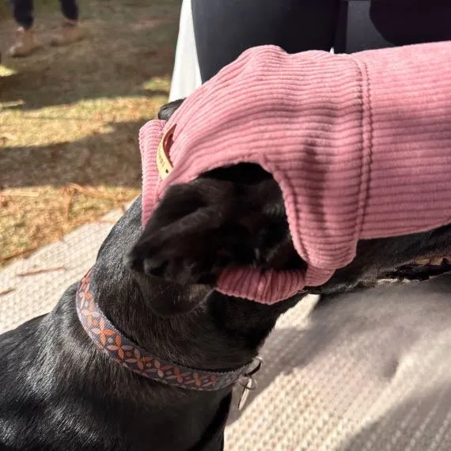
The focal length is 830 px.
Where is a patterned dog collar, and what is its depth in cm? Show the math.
Position in the image: (142, 356)
Opposite edges: (77, 312), (218, 389)
Size in pixels = sqrt((218 - 77)**2 + (389 - 312)**2) = 161 px
Real size ~ 15.4 cm
Depth = focal length * real size / size in pixels = 830 * 15.4 / 161 = 79.4 cm
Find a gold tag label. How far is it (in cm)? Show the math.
Position in the image: (164, 154)
Opposite edges: (161, 179), (169, 128)
Size in pixels = sqrt((169 - 161)**2 + (179 - 128)**2) = 52 px
Real size ~ 4.6 cm
Depth = focal length * real size / size in pixels = 830 * 4.6 / 52 = 73.4 cm
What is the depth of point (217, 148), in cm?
68.1
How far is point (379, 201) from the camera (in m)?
0.679
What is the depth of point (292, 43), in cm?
111.9
